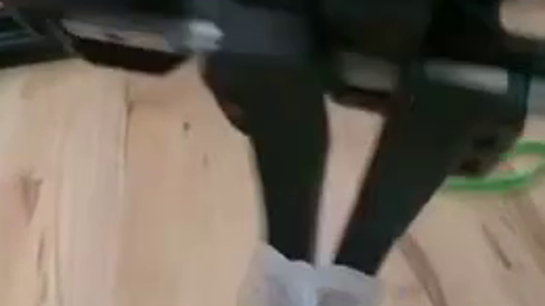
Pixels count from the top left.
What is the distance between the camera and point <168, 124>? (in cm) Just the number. 44.9
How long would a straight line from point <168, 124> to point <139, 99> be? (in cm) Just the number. 4.1
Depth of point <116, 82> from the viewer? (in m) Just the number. 0.496
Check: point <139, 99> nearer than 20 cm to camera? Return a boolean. false
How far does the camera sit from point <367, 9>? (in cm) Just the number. 16.1
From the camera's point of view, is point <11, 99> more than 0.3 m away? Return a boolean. true
